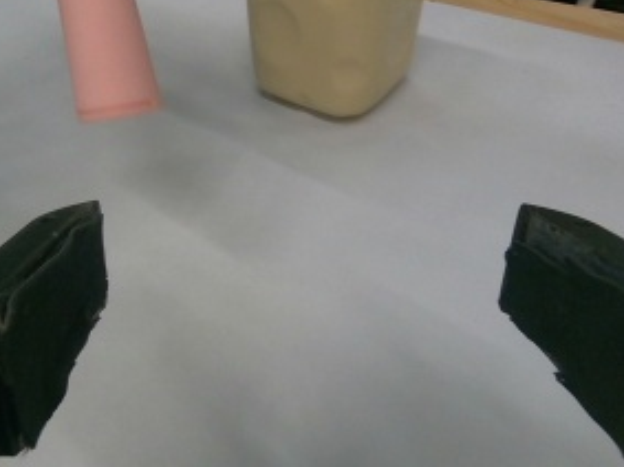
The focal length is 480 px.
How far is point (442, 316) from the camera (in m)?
0.189
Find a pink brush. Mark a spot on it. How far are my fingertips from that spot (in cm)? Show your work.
Where the fingertips would meet: pixel (292, 230), depth ≈ 11.2 cm
Pink brush: pixel (109, 49), depth ≈ 15.3 cm
Ahead = object depth - fingertip depth = 15.3 - 11.2 = 4.1 cm
Right of the fingertips ≈ -5.5 cm
Down from the fingertips ≈ -5.5 cm
Distance = √(ahead² + right² + down²) = √(4.1² + (-5.5)² + (-5.5)²) = 8.8 cm
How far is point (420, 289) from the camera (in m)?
0.198
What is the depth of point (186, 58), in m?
0.352
